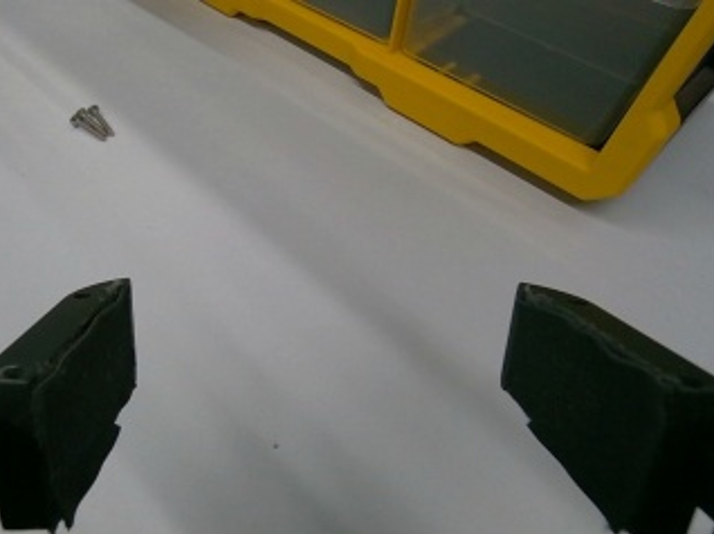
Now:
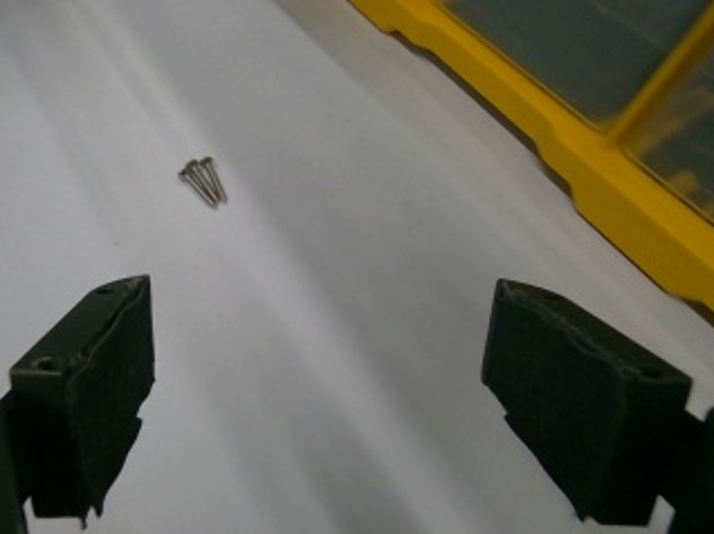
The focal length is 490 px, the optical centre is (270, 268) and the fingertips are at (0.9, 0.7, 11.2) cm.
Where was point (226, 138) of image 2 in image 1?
[108, 94]
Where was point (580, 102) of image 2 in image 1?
[369, 26]
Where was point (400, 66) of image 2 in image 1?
[245, 35]
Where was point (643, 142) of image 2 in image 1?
[416, 45]
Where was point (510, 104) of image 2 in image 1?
[325, 41]
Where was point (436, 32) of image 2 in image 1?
[266, 4]
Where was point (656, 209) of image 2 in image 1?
[436, 85]
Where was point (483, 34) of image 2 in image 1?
out of view
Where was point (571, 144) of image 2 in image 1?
[368, 54]
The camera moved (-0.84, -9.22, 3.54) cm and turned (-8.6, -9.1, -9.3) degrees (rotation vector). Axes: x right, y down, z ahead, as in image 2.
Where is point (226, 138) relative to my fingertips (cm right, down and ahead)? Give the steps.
In image 1: (108, 94)
Lens distortion: small
Corrected for the turn = (108, 94) rotated by (8.6, 9.1, 9.3) degrees = (219, -5)
Parallax in y = -5 − 138 = -143 px
Pixels from centre = -5 − 268 = -273 px
Depth = (focal length × move down − pixels from centre × move ahead) / parallax = (490 × (-9.22) − (-273) × 3.54) / (-143) = (-4517.8 − (-966.42)) / (-143) = -3551.38 / (-143) = 24.8 cm
Right of the camera = (x − centre x) × depth / focal length = (226 − 270) × 24.8 / 490 = -2.2 cm
Down from the camera = (y − centre y) × depth / focal length = (138 − 268) × 24.8 / 490 = -6.6 cm
From the fingertips = (right, down, depth) − fingertips = (-2.2, -6.6, 24.8) − (0.9, 0.7, 11.2) = (-3.1, -7.3, 13.6) cm
Between the fingers? no
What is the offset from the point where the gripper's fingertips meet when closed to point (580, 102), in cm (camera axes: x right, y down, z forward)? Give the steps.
In image 1: (369, 26)
Lens distortion: small
Corrected for the turn = (369, 26) rotated by (8.6, 9.1, 9.3) degrees = (518, -61)
Parallax in y = -61 − 102 = -163 px
Pixels from centre = -61 − 268 = -329 px
Depth = (focal length × move down − pixels from centre × move ahead) / parallax = (490 × (-9.22) − (-329) × 3.54) / (-163) = (-4517.8 − (-1164.66)) / (-163) = -3353.14 / (-163) = 20.6 cm
Right of the camera ≈ 13.2 cm
Down from the camera ≈ -7.1 cm
From the fingertips = (right, down, depth) − fingertips = (13.2, -7.1, 20.6) − (0.9, 0.7, 11.2) = (12.3, -7.8, 9.4) cm
Between the fingers? no
